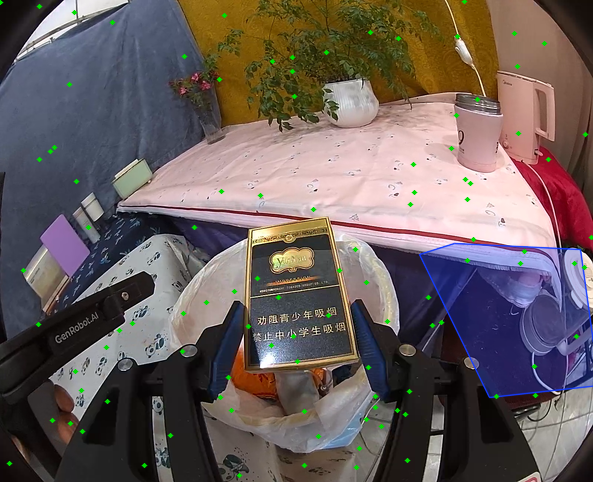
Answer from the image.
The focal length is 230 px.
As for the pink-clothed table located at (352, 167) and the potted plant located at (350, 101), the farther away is the potted plant.
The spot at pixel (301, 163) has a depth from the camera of 17 inches.
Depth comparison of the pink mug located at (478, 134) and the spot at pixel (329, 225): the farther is the pink mug located at (478, 134).
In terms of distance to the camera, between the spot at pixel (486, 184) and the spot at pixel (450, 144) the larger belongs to the spot at pixel (450, 144).
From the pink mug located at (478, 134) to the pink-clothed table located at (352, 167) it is 9 inches.
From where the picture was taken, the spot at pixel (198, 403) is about 2 inches away.
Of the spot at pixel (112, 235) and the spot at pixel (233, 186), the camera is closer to the spot at pixel (233, 186).
